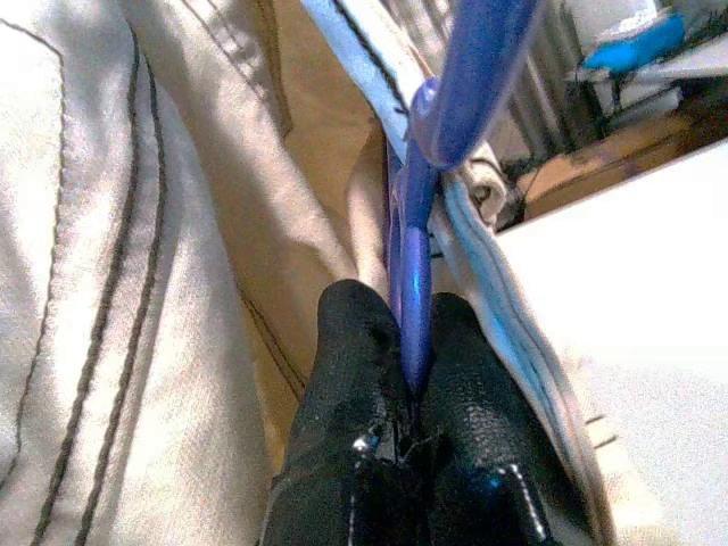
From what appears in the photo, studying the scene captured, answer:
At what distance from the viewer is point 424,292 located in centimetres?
7.6

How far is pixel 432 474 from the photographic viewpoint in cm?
5.8

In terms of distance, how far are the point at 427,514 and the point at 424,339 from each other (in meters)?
0.025

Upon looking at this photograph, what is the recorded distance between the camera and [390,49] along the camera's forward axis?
7.8 cm

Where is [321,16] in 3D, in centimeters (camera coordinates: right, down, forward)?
(-0.9, -4.7, 8.3)

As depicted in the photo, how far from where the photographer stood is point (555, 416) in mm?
63

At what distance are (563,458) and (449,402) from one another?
18mm

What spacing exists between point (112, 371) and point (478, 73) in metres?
0.088

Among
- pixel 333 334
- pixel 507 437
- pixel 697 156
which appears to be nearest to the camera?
pixel 507 437

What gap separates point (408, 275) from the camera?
7.8cm

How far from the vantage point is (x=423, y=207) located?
2.93 inches

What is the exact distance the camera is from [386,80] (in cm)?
7.8

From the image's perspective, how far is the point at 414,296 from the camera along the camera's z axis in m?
0.076

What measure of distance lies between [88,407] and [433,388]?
0.070 meters

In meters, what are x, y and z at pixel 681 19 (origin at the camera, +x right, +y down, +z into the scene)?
(0.712, -0.569, 1.035)

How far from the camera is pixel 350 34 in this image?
0.081 m

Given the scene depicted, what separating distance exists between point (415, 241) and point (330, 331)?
0.021 meters

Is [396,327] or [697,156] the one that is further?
[697,156]

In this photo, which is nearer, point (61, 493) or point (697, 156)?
point (61, 493)

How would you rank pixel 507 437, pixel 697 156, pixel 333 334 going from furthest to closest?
1. pixel 697 156
2. pixel 333 334
3. pixel 507 437

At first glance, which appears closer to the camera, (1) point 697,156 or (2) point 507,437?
(2) point 507,437

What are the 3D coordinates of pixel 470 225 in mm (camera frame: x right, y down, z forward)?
(16, -7, 73)
